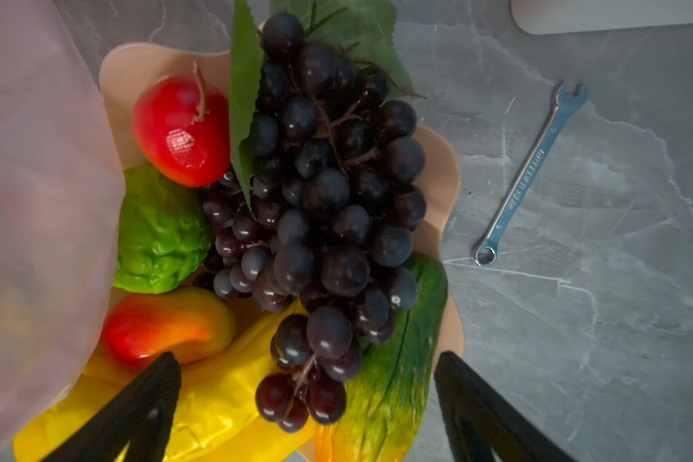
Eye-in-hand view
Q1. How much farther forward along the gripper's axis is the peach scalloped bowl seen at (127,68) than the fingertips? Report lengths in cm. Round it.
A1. 10 cm

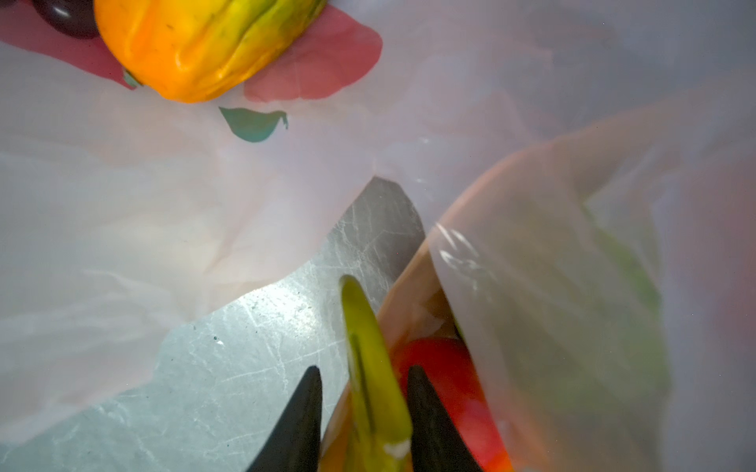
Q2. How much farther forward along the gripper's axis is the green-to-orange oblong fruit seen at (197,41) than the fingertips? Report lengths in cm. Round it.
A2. 3 cm

